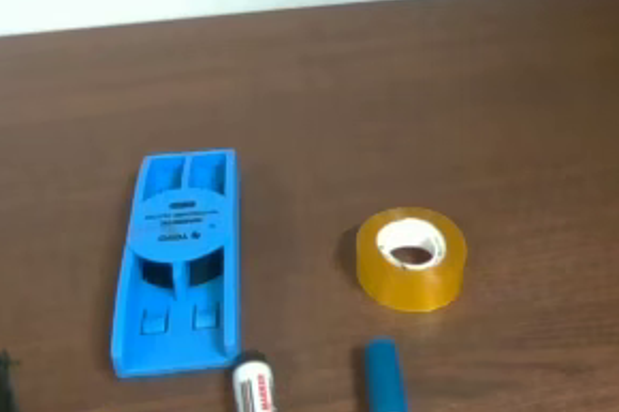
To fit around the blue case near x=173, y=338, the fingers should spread 0.054 meters.
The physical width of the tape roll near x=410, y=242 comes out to 0.052 meters.
